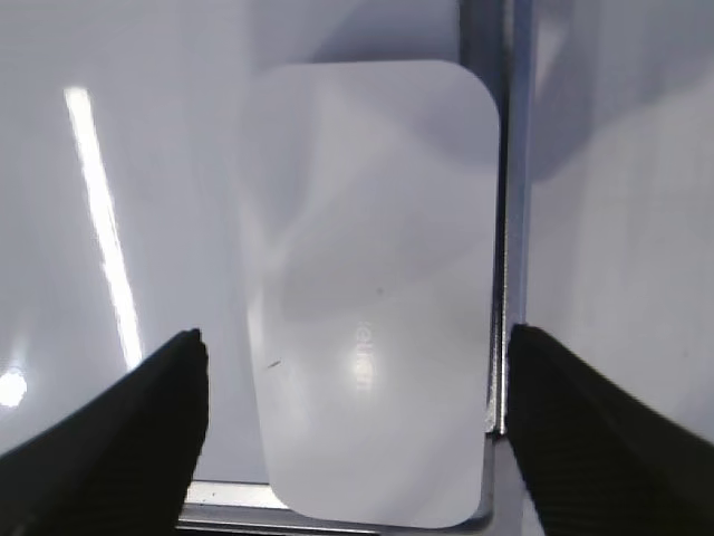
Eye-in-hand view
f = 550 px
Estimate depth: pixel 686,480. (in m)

0.067 m

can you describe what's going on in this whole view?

a pale, flat object with faint lettering and a small dark mark lies in the middle, next to a raised metallic-looking strip. the surfaces around it are smooth and greyish, with a bright streak of reflected light on one side. two dark, blurry gripper fingers poke in from the lower left and lower right.

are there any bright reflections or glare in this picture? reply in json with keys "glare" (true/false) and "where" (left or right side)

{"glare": true, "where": "left"}

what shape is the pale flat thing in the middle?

it's a tall rectangle with rounded corners.

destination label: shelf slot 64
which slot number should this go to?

slot 64

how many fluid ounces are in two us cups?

16 fluid ounces

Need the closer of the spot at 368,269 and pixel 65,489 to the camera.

pixel 65,489

